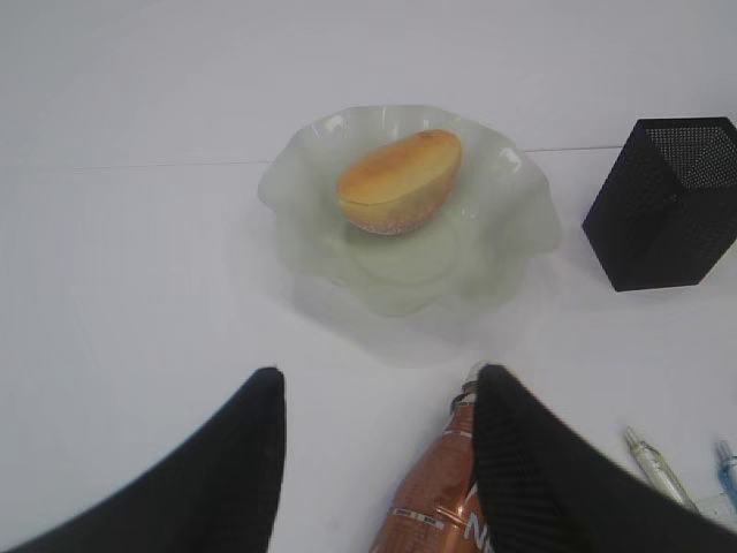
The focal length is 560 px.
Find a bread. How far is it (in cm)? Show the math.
Location: (395, 187)
Opposite edges: (386, 145), (423, 221)
Apparent span = √((423 − 386)² + (221 − 145)²) = 85 px
Actual span ≈ 6.4 cm
Depth = focal length × actual span ÷ apparent span = 560 × 6.4 ÷ 85 = 42.2 cm
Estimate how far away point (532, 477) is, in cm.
8.2
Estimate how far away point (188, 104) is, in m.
0.554
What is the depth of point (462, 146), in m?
0.470
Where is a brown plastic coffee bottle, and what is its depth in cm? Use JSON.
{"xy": [433, 517], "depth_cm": 26.8}
